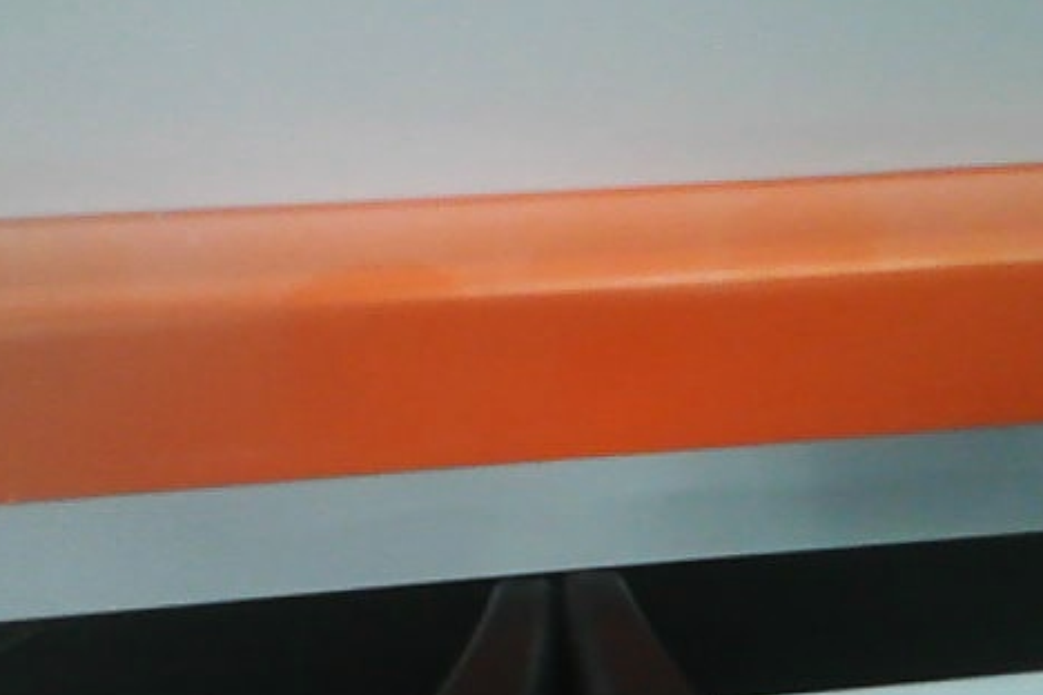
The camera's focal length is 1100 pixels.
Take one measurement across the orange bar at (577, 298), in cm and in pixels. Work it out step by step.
True size: about 3.3 cm
Endpoints: (572, 195), (586, 455)
Apparent size = sqrt((586 - 572)^2 + (455 - 195)^2) = 260 px
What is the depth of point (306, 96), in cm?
13.5
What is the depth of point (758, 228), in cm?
13.4
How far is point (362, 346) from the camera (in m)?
0.128
